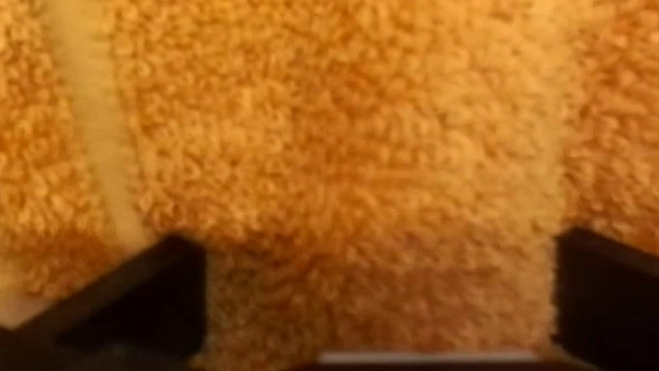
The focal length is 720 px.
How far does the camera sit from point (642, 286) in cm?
13.3

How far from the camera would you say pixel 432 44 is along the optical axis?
0.13 meters

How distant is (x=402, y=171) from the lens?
135mm

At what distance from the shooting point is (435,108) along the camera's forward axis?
0.13 meters

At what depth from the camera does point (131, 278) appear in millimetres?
116

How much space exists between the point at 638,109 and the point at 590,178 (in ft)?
0.05

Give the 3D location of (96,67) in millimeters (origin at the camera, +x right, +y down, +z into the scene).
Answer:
(-40, -20, 121)

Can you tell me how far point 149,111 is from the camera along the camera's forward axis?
0.410 ft

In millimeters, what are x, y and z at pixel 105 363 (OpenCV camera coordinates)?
(-29, 23, 94)

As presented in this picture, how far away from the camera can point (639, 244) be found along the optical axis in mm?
145

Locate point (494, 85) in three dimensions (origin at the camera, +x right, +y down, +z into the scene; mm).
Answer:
(29, -18, 133)

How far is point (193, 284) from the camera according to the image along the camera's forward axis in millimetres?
130

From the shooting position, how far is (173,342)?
9.1 cm
